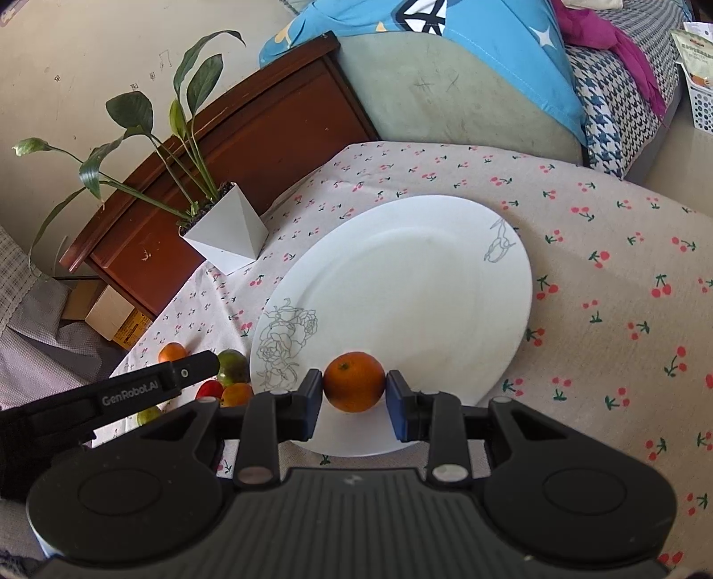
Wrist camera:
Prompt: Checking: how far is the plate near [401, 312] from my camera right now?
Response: around 21 cm

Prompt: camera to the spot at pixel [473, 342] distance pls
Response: around 17 cm

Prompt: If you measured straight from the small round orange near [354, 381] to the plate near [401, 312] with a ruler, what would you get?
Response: around 9 cm

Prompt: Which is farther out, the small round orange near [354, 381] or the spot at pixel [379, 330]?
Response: the spot at pixel [379, 330]

